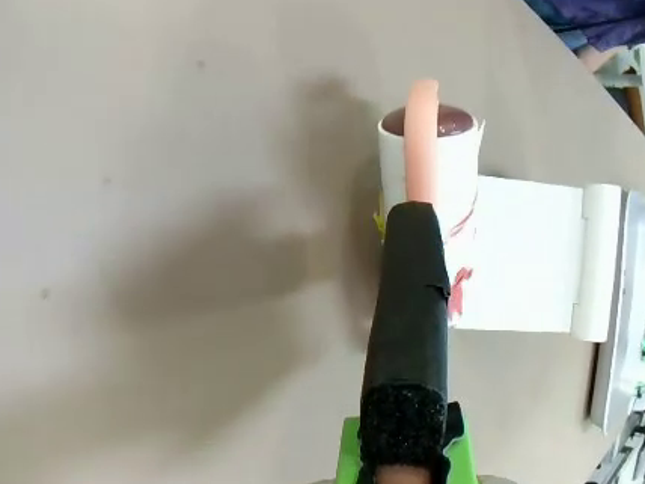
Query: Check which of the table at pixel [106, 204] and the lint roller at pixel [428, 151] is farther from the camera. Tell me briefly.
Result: That would be the lint roller.
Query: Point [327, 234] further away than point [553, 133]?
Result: no
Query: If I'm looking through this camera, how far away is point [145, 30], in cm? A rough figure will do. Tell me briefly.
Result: It's roughly 18 cm from the lens.
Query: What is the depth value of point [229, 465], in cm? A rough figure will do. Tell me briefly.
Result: 22 cm.
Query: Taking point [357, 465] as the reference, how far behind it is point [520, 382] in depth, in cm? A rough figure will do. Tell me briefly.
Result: My estimate is 34 cm.
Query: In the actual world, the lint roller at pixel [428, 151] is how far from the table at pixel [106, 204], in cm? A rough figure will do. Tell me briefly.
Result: Straight line: 12 cm.
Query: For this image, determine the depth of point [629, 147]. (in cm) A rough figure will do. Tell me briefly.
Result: 76 cm, roughly.
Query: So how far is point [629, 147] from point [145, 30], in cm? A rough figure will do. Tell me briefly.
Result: ~80 cm
